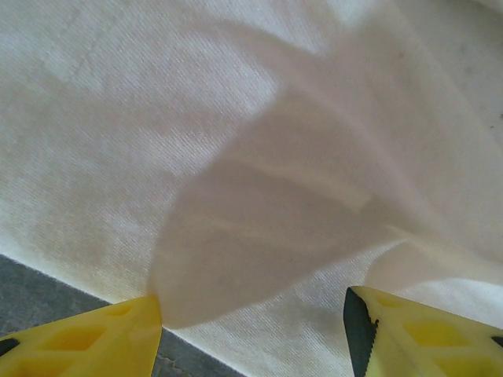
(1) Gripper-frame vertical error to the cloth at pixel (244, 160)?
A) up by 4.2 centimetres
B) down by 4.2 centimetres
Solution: A) up by 4.2 centimetres
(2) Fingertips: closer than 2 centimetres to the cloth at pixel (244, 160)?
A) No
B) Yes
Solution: A) No
